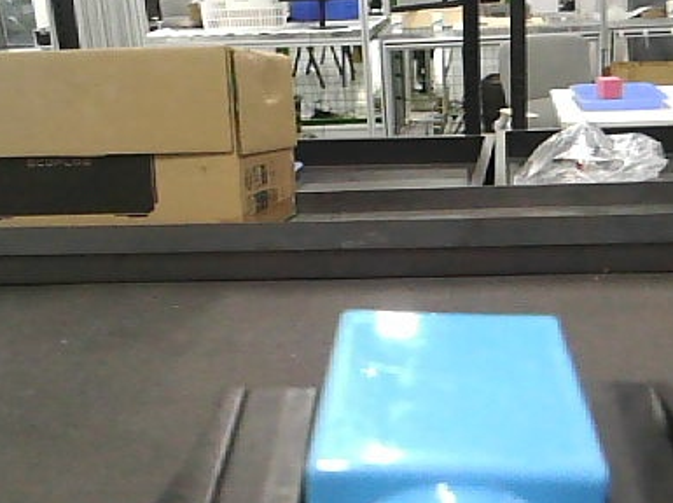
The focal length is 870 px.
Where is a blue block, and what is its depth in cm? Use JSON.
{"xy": [457, 477], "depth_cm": 8.1}
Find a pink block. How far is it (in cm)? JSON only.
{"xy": [609, 86], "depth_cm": 232.0}
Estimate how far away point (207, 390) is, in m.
0.817
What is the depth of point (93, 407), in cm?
79.9
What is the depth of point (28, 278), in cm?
110.3
